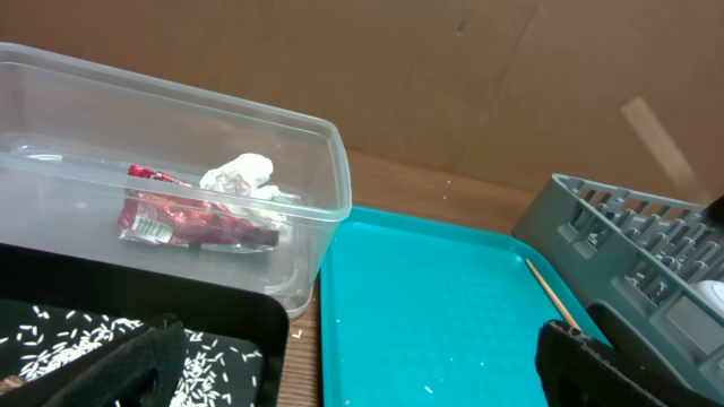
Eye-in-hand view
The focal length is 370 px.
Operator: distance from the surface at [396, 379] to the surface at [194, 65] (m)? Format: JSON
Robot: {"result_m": 0.502}
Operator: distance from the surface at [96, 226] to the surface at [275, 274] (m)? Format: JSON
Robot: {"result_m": 0.118}
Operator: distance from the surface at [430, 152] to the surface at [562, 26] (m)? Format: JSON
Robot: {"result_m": 0.275}
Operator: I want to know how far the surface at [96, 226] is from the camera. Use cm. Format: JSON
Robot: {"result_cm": 23.1}
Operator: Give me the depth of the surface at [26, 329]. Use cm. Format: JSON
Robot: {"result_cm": 22.6}
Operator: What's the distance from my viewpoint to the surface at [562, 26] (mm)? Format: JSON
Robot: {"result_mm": 556}
